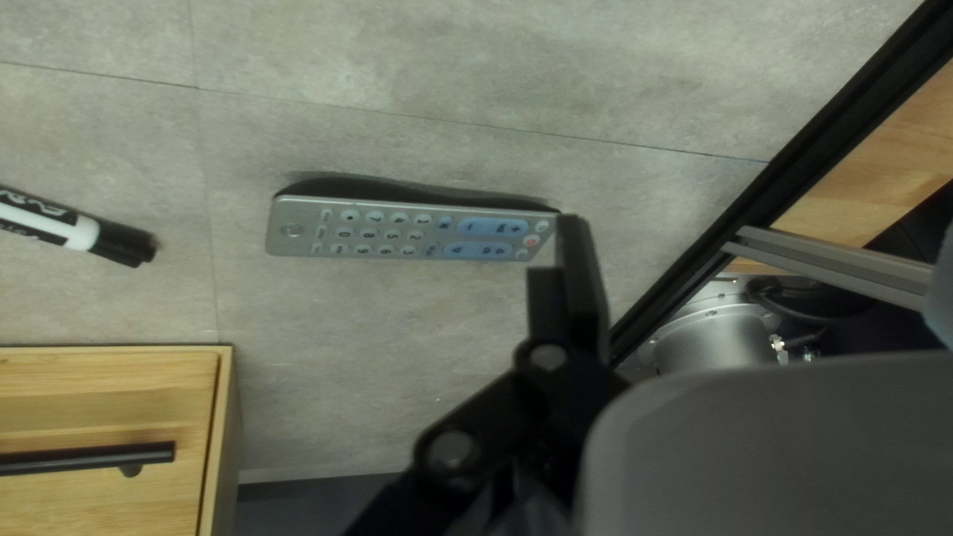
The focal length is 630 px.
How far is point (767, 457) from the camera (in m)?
0.07
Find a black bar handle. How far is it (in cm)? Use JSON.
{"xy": [127, 456], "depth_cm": 35.8}
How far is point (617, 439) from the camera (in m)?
0.08
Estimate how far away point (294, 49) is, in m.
0.25
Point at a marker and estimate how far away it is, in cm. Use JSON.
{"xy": [37, 219], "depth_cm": 28.9}
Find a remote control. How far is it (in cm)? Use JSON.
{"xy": [341, 217], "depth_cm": 30.3}
